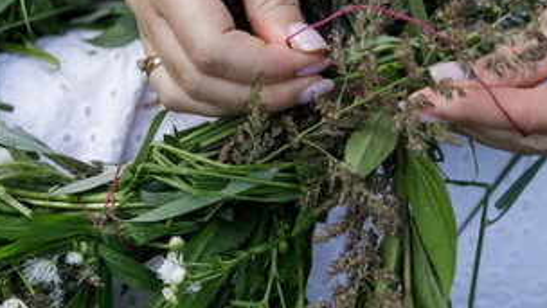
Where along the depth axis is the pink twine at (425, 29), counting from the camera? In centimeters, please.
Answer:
~72.7 centimeters.
